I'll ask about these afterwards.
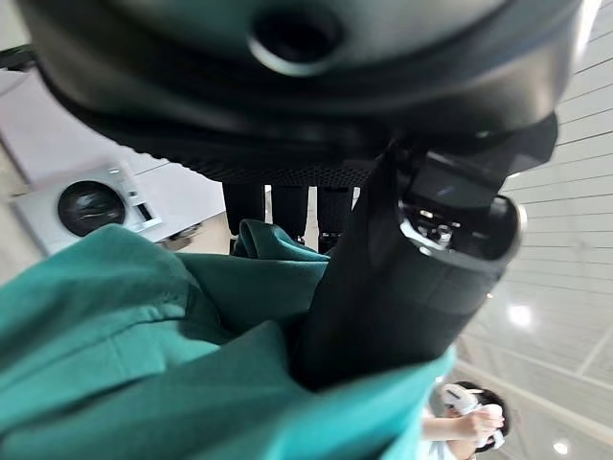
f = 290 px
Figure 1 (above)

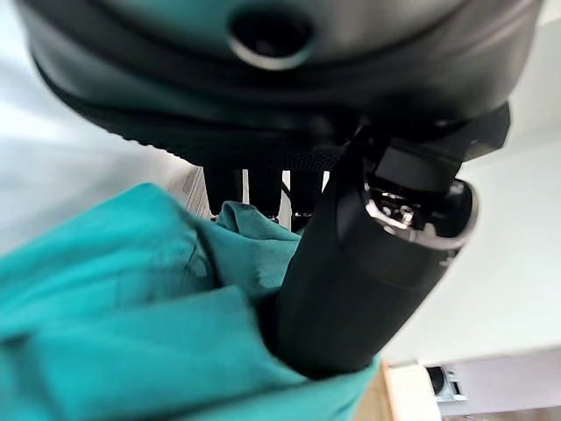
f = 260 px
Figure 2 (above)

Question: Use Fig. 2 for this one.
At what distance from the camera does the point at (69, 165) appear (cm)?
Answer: 17.3

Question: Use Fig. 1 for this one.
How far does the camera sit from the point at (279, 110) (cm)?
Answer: 6.0

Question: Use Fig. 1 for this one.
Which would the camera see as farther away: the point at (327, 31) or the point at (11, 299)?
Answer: point at (11, 299)

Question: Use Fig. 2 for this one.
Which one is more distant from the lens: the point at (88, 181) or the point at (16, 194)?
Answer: point at (88, 181)

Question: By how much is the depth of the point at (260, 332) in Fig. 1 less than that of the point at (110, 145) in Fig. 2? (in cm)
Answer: 10.9

